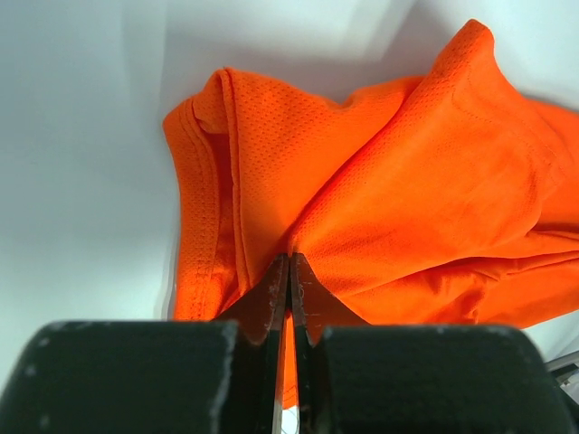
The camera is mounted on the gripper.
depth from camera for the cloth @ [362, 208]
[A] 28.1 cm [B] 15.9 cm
[B] 15.9 cm
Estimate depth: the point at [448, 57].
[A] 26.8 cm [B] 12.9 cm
[B] 12.9 cm
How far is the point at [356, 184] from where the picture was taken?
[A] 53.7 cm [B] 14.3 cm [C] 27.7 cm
[B] 14.3 cm
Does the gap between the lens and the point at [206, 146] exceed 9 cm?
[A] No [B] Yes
[B] Yes
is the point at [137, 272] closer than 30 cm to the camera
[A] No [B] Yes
[B] Yes
